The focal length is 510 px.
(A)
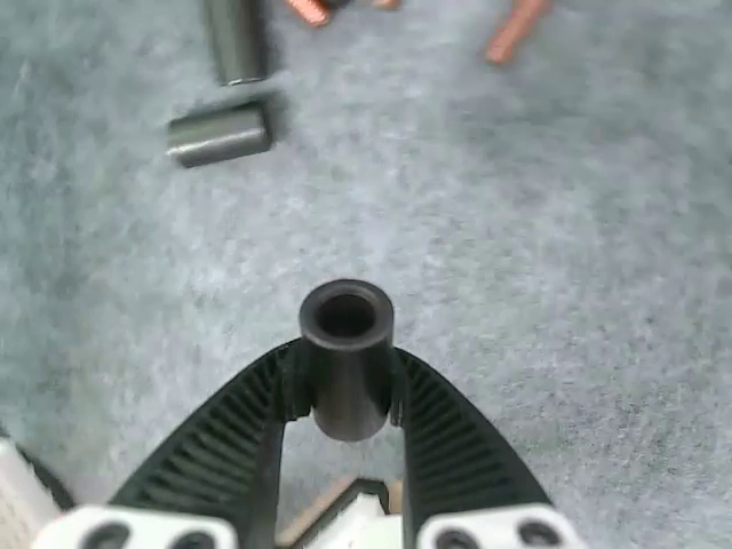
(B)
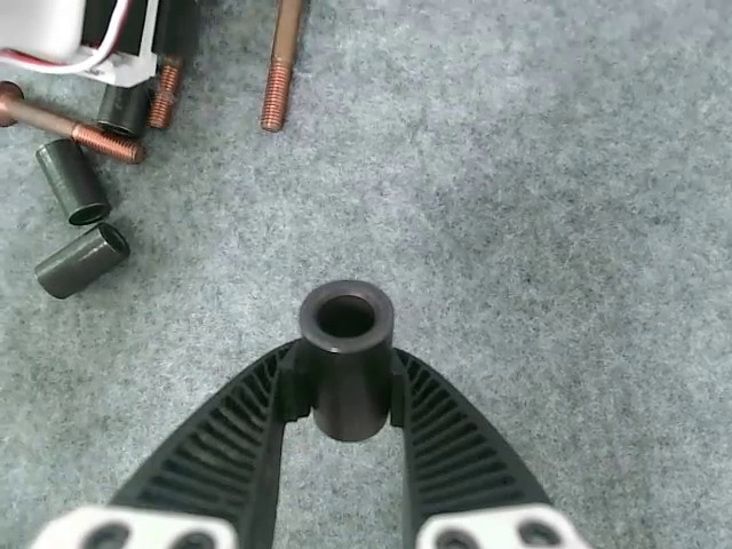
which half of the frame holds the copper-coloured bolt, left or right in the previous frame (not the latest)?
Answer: right
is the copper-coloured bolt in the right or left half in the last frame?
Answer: left
